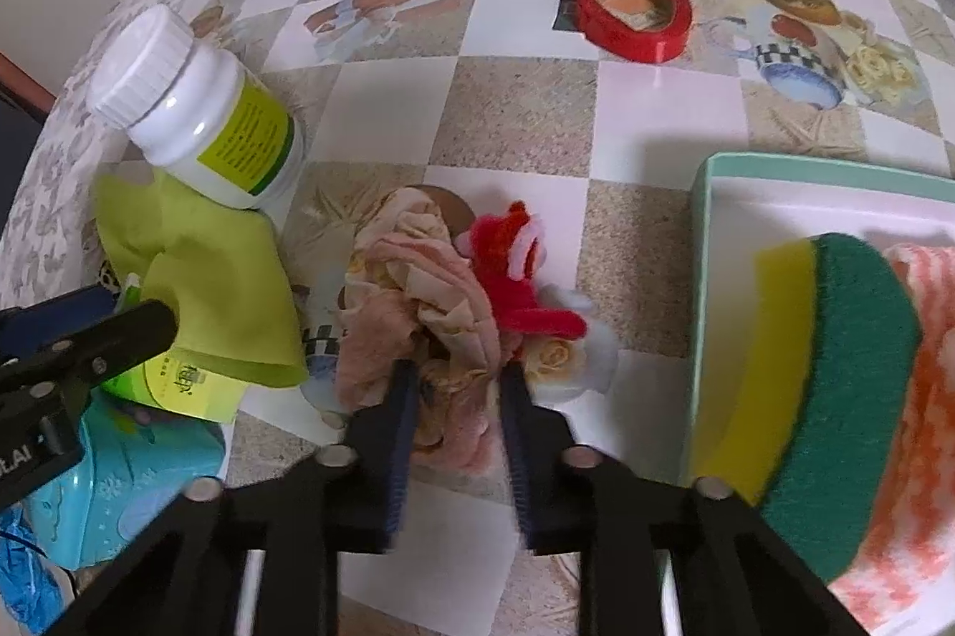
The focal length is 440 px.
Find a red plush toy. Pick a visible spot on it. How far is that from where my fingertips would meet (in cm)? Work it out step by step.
Where the fingertips would meet: at (456, 377), depth ≈ 12.9 cm
Red plush toy: at (502, 245), depth ≈ 13.3 cm
Forward = object depth - fingertip depth = 13.3 - 12.9 = 0.4 cm
Right of the fingertips ≈ 1.4 cm
Down from the fingertips ≈ -4.0 cm
Total distance = sqrt(forward^2 + right^2 + down^2) = sqrt(0.4^2 + 1.4^2 + (-4.0)^2) = 4.3 cm
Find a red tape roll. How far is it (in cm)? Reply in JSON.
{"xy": [661, 44], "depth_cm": 15.6}
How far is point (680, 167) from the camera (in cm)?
15.0
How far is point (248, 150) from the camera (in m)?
0.167
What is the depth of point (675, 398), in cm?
12.9
